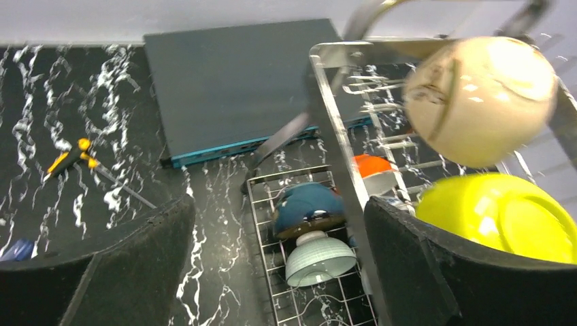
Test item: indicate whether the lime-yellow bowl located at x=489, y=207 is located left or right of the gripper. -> right
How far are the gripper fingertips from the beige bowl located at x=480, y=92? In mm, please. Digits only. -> 179
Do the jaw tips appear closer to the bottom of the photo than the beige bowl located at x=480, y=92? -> yes
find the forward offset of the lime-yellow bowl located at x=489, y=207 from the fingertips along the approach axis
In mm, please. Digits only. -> 18
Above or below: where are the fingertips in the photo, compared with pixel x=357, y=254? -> above
